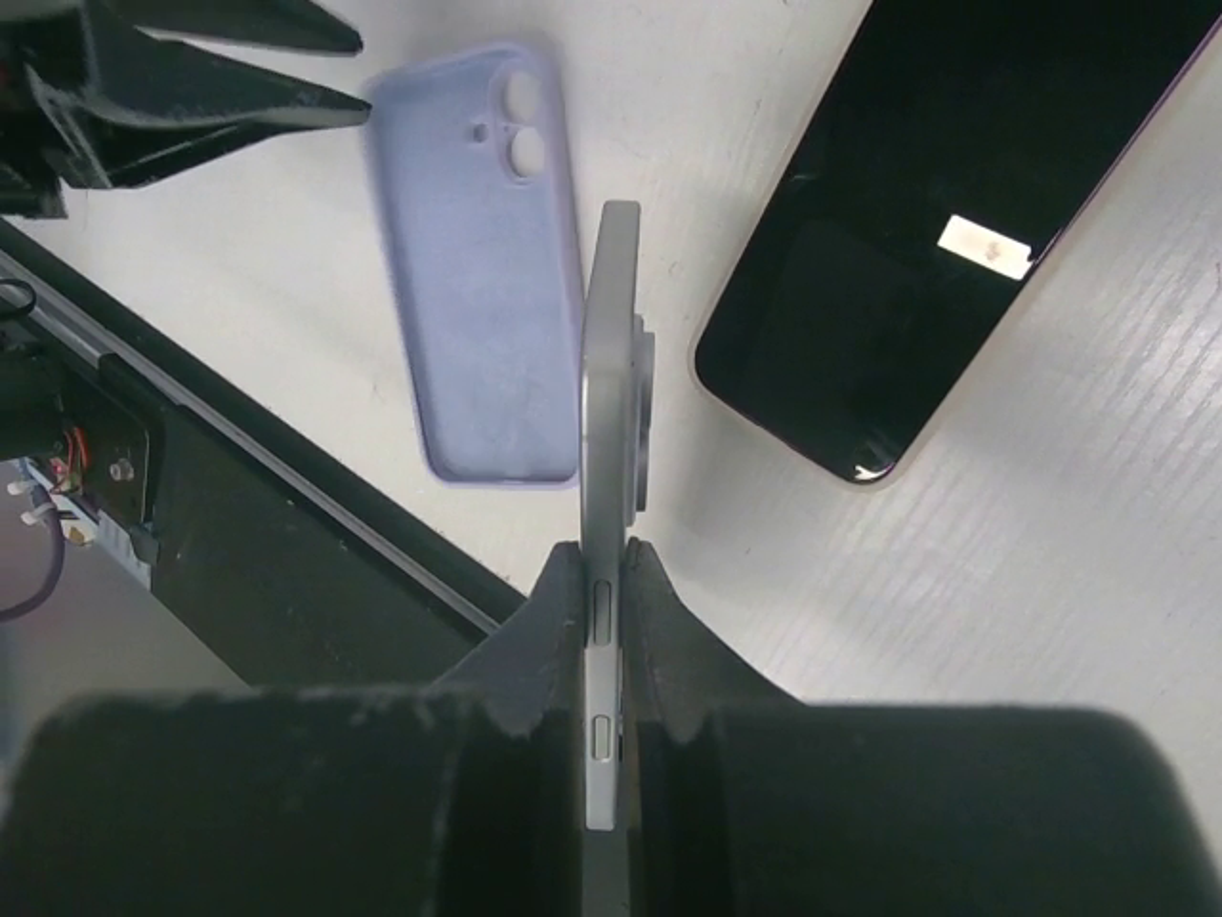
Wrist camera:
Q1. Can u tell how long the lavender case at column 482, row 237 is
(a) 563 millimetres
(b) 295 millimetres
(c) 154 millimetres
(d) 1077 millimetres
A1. c

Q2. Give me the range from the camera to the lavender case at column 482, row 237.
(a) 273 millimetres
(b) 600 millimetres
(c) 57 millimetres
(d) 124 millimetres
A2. a

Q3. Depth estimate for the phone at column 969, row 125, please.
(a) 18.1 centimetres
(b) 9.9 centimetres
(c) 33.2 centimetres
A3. a

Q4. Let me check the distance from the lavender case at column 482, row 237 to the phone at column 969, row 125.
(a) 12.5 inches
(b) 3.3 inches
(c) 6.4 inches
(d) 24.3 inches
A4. c

